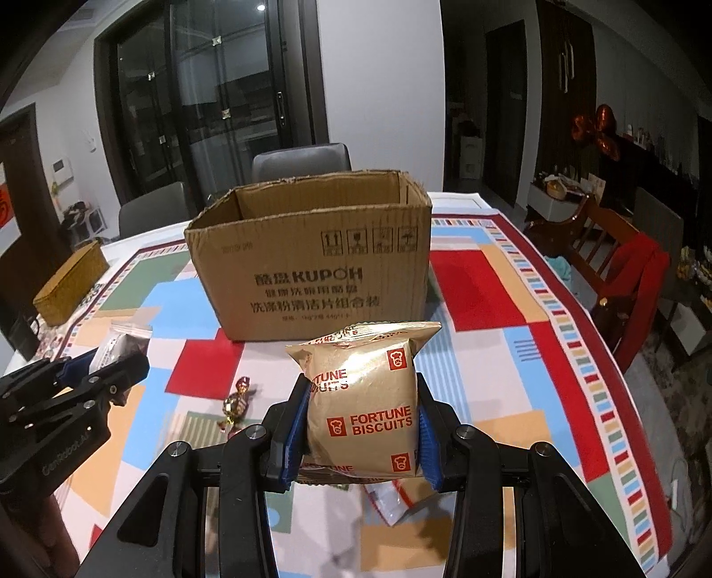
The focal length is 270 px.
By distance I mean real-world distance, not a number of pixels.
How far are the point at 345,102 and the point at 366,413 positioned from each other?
1.409 meters

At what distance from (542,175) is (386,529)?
2574mm

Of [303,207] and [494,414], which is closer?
[494,414]

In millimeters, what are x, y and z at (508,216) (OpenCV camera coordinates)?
(1416, -856, 2254)

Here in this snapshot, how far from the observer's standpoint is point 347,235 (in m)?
0.222

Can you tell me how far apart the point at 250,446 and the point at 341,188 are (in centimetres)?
32.7

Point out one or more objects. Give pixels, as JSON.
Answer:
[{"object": "red garment", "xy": [632, 271]}]

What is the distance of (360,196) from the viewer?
338 mm

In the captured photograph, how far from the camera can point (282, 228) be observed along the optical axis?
215mm

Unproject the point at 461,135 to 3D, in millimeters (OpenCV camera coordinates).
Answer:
(1264, -2130, 2772)

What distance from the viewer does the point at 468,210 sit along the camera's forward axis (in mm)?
577

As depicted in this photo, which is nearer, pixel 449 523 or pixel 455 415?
pixel 455 415

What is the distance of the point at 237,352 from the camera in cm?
30.2

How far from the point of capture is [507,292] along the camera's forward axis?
0.351m

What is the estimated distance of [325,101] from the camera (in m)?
1.051

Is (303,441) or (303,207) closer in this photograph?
(303,441)

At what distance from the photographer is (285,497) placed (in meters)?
0.181

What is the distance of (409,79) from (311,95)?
1.580ft
